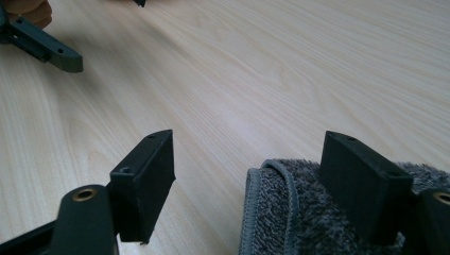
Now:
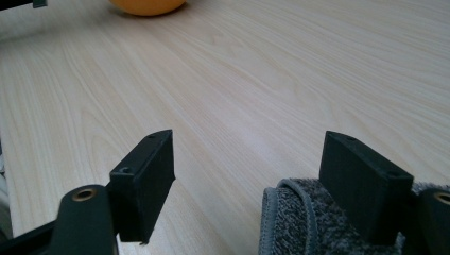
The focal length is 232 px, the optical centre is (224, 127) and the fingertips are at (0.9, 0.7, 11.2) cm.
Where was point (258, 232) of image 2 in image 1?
[241, 213]
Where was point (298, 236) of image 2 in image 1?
[280, 215]
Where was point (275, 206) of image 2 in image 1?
[258, 186]
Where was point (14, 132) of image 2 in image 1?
out of view
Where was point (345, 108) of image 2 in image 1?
[330, 93]
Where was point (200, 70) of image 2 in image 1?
[184, 53]
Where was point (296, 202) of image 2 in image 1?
[279, 182]
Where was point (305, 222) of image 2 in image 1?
[287, 201]
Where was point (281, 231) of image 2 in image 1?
[264, 210]
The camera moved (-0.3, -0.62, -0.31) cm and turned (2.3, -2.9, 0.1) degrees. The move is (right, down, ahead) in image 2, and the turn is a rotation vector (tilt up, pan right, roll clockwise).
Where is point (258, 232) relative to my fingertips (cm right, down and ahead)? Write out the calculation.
In image 1: (241, 213)
Lens distortion: small
Without the rotation = (241, 213) rotated by (-2.3, 2.9, -0.1) degrees = (253, 224)
Shift in y = 224 - 232 = -8 px, too small to triangulate
Estimated depth ≈ 14.1 cm
Right of the camera = (x - centre x) × depth / focal length = (258 - 224) × 14.1 / 232 = 2.1 cm
Down from the camera = (y - centre y) × depth / focal length = (232 - 127) × 14.1 / 232 = 6.4 cm
From the fingertips = (right, down, depth) - fingertips = (2.1, 6.4, 14.1) - (0.9, 0.7, 11.2) = (1.2, 5.7, 2.9) cm
Between the fingers? no
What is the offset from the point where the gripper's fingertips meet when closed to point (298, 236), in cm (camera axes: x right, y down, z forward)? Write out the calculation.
In image 1: (280, 215)
Lens distortion: small
Without the rotation = (280, 215) rotated by (-2.3, 2.9, -0.1) degrees = (294, 227)
Shift in y = 227 - 236 = -9 px, too small to triangulate
Estimated depth ≈ 11.8 cm
Right of the camera = (x - centre x) × depth / focal length = (298 - 224) × 11.8 / 232 = 3.8 cm
Down from the camera = (y - centre y) × depth / focal length = (236 - 127) × 11.8 / 232 = 5.5 cm
From the fingertips = (right, down, depth) - fingertips = (3.8, 5.5, 11.8) - (0.9, 0.7, 11.2) = (2.9, 4.8, 0.6) cm
Between the fingers? no
